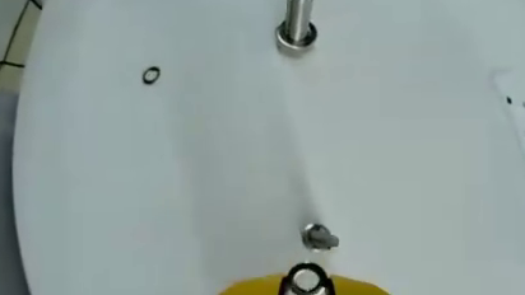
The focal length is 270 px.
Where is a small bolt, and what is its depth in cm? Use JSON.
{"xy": [319, 234], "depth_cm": 19.1}
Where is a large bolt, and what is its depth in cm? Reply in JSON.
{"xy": [298, 18], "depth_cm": 18.5}
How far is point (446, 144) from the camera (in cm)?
22.3
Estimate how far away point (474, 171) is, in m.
0.220
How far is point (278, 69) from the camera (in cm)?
22.4
